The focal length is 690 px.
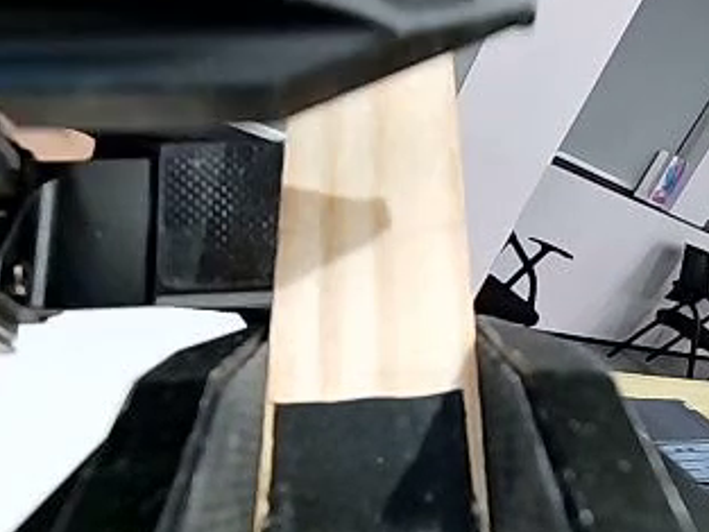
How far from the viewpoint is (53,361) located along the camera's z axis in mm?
532

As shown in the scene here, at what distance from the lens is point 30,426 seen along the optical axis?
0.458 m

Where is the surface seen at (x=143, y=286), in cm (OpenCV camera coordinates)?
(-4.1, 0.4, 13.3)

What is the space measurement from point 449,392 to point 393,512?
0.017 m

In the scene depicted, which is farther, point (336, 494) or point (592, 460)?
point (336, 494)

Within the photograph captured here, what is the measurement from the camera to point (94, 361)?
55.5 cm

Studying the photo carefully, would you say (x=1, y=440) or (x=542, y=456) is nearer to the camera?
(x=542, y=456)

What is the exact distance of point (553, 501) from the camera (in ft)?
0.196

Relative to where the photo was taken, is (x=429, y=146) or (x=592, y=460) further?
(x=429, y=146)

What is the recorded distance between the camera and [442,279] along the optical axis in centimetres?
10.0

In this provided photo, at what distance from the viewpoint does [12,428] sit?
1.472ft

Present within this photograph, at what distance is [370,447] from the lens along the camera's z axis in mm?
87

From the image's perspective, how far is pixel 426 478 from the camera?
0.085m

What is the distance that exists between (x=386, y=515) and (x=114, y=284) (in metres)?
0.076

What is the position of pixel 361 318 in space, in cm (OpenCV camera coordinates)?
(0.1, 0.7, 9.7)

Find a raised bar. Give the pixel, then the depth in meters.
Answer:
(361, 222), 0.106 meters

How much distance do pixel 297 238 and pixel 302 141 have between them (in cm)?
2.0

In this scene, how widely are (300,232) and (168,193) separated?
43mm
